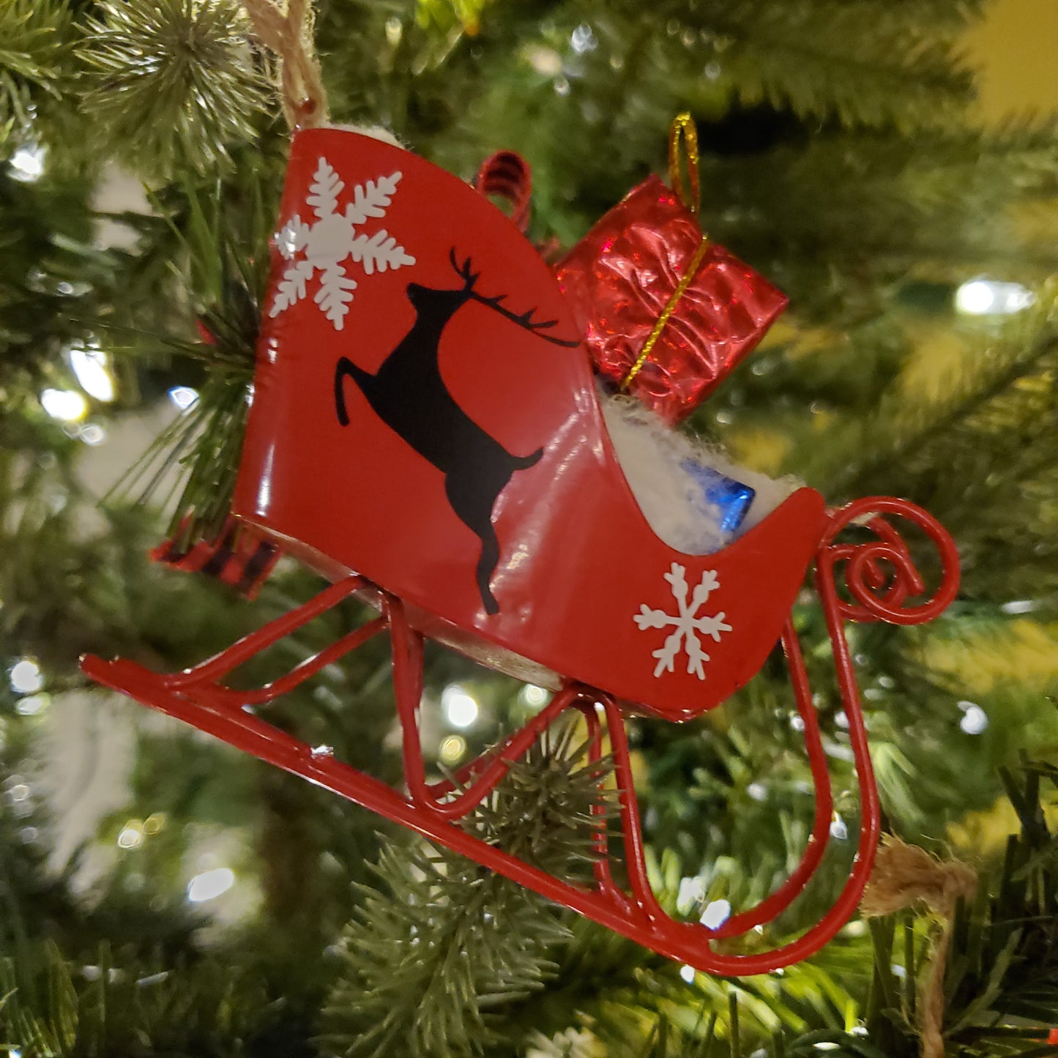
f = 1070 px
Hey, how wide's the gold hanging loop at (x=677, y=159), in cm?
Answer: About 0.4 cm.
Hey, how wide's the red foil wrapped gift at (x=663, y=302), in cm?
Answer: About 2.6 cm.
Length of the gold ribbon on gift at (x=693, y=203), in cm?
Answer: About 3.6 cm.
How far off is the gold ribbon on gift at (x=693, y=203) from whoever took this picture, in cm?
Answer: About 14.1 cm.
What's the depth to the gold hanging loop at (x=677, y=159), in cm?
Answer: About 14.3 cm.
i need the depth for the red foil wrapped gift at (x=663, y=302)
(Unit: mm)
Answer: About 135 mm.
